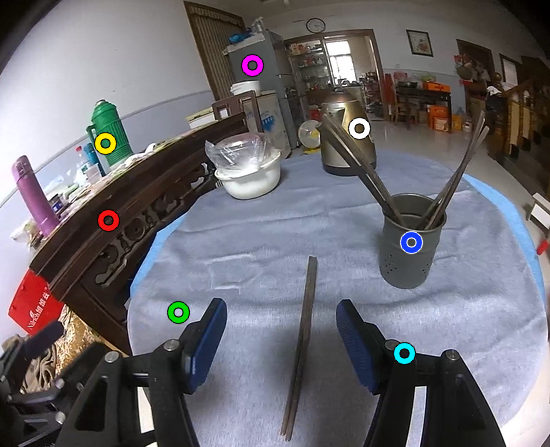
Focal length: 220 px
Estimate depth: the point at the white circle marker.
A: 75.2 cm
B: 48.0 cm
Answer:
B
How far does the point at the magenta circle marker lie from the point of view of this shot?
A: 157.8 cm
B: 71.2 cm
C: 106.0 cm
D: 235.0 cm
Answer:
D
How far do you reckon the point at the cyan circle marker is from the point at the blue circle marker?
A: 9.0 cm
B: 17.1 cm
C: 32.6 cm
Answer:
B
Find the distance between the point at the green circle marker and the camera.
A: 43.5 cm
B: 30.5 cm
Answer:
B
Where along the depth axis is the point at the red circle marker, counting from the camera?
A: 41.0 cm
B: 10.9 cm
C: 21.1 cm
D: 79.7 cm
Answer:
A
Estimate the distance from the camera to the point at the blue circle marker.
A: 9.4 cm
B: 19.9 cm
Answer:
B
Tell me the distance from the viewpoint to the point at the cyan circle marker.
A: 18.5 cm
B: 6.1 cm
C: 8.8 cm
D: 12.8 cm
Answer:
B
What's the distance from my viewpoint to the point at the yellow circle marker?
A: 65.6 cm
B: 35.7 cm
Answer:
A
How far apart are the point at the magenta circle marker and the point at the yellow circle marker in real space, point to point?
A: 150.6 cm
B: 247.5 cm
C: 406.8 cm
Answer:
B
